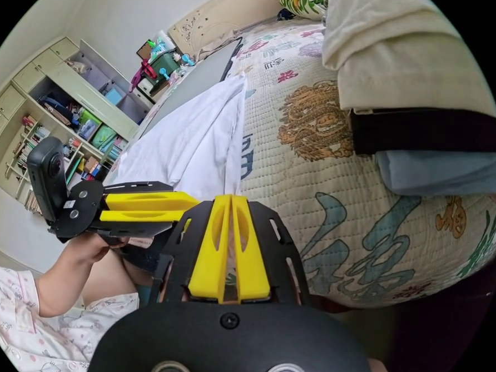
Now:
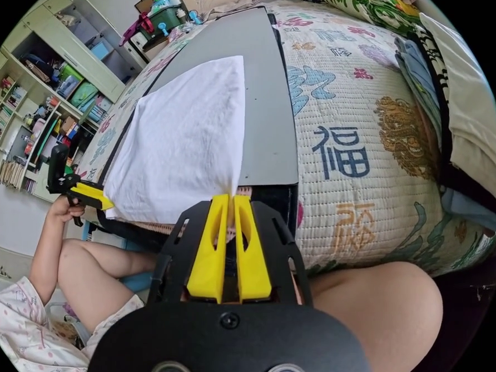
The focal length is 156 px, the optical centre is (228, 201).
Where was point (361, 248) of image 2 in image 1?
hidden
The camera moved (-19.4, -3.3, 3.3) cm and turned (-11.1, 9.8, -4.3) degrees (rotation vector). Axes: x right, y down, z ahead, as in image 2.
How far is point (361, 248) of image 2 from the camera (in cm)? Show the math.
In image 1: hidden, so can't triangulate
Depth ≈ 15.8 cm
